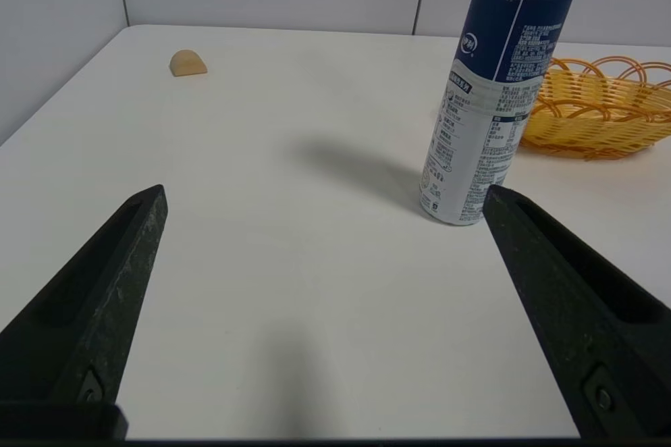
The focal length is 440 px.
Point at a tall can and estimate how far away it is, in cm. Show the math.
Position in the image: (499, 96)
Endpoints: (450, 69), (535, 100)
Apparent size = √((535 − 450)² + (100 − 69)²) = 90 px
True size ≈ 4.8 cm
Depth = focal length × true size / apparent size = 440 × 4.8 / 90 = 23.5 cm
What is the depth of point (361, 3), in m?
0.588
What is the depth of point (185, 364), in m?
0.203
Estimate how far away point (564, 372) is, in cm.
8.7
